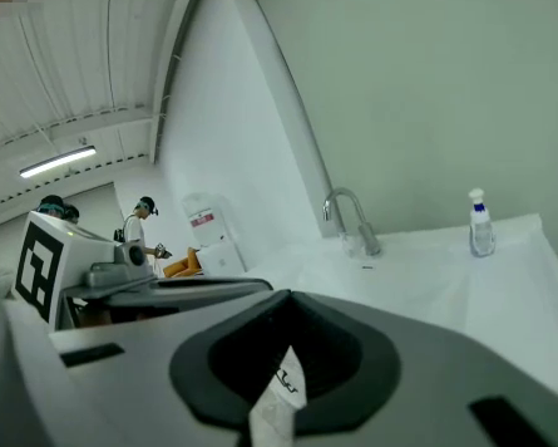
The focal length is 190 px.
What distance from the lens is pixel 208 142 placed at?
1.347 metres

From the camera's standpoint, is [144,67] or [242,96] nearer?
[242,96]

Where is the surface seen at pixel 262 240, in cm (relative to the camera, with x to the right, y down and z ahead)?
(-10.7, 11.1, 124.3)

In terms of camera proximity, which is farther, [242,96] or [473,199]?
[242,96]

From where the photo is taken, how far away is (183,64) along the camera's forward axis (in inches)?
51.21

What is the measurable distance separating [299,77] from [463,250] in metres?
0.975

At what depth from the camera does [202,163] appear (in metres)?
1.570

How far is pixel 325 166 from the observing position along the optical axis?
857 mm

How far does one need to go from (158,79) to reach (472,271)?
262.2 cm

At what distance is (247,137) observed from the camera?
97.1 centimetres

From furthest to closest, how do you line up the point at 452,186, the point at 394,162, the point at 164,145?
1. the point at 164,145
2. the point at 394,162
3. the point at 452,186

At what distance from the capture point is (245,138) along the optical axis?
0.994 metres

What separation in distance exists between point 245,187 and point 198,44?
1.185 meters

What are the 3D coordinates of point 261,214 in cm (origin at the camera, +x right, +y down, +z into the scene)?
(-10.6, -5.5, 113.8)

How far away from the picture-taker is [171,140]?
84.53 inches

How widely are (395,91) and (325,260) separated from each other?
2.269ft

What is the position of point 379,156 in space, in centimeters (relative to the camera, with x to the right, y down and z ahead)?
(39.2, -25.9, 64.8)

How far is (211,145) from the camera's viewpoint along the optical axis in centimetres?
132.5

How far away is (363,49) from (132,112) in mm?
2838

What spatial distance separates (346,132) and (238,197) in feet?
2.697

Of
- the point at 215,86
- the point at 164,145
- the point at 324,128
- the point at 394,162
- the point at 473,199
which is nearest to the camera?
the point at 473,199

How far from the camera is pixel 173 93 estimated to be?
1.674m

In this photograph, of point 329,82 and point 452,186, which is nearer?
point 452,186
